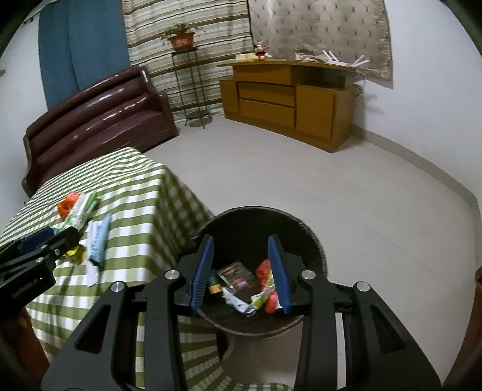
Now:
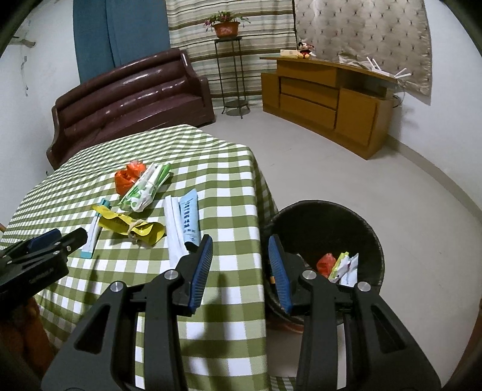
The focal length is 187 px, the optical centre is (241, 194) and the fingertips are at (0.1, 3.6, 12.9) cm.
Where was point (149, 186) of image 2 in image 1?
[79, 214]
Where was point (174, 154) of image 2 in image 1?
[108, 180]
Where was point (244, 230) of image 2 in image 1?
[136, 247]
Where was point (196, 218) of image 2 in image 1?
[103, 239]
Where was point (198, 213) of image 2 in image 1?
[107, 234]
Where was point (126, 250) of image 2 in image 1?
[66, 268]
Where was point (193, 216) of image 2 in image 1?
[101, 237]
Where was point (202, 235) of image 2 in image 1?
[106, 253]
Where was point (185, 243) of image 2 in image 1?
[90, 260]
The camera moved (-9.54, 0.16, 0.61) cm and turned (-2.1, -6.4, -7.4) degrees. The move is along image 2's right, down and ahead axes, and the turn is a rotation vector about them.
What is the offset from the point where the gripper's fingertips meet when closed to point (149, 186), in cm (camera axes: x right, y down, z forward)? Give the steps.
In image 1: (79, 214)
Lens distortion: too large to triangulate
Estimated depth ≈ 20.2 cm
Right of the camera ≈ -11.0 cm
Down from the camera ≈ -1.0 cm
Offset = (right, down, depth) − fingertips = (-11.0, -1.0, 20.2) − (0.1, 3.6, 12.9) = (-11.1, -4.6, 7.3) cm
Between the fingers? no
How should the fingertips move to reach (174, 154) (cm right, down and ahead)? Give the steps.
In image 1: (108, 180)
Lens distortion: too large to triangulate
Estimated depth ≈ 29.6 cm
Right of the camera ≈ -11.3 cm
Down from the camera ≈ -6.8 cm
Offset = (right, down, depth) − fingertips = (-11.3, -6.8, 29.6) − (0.1, 3.6, 12.9) = (-11.4, -10.4, 16.7) cm
Between the fingers? no
